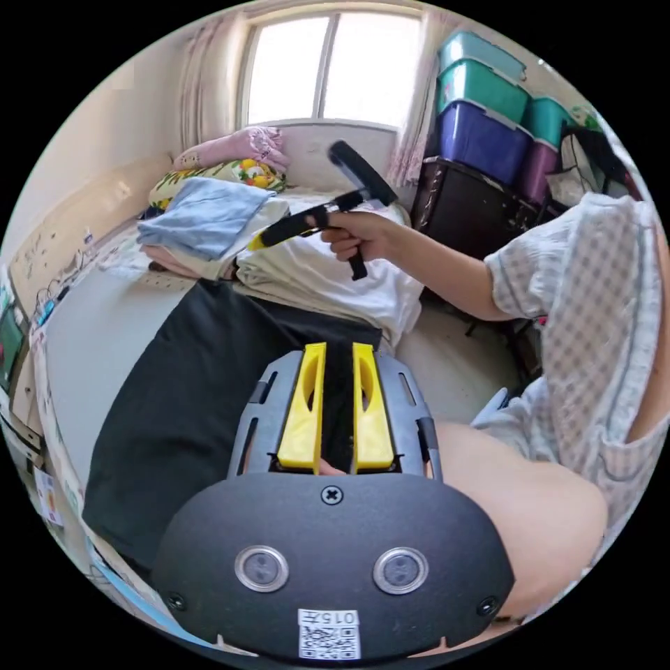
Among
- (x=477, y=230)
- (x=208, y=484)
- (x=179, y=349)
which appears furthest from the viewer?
(x=477, y=230)

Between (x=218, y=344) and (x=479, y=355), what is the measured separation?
1.547 metres

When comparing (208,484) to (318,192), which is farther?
(318,192)

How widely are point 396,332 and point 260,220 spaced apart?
0.512m

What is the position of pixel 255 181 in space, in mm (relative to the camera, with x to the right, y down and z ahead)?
(-592, -1160, 1069)

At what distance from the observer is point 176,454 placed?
18.8 centimetres

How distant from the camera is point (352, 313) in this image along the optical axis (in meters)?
0.404

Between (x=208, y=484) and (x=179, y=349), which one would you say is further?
(x=179, y=349)

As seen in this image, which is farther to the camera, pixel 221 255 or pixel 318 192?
pixel 318 192

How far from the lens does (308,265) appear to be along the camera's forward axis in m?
0.420

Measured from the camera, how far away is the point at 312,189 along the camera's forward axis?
4.687ft

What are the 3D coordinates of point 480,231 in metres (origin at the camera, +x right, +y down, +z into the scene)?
(0.831, -0.636, 0.845)

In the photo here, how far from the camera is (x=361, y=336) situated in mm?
378

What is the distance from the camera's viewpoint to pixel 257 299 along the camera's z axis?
1.392ft

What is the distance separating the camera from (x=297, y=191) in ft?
4.498

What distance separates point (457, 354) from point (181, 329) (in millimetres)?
1441

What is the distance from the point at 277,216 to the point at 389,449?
2.191ft

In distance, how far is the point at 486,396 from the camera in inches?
40.84

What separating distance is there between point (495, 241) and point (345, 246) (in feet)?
3.928

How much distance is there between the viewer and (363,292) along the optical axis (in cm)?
41.7

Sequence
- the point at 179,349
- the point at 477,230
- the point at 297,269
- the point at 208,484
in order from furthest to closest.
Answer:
the point at 477,230 → the point at 297,269 → the point at 179,349 → the point at 208,484

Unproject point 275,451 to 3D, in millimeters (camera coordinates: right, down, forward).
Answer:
(-22, 39, 61)

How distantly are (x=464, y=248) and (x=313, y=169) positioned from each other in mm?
1449
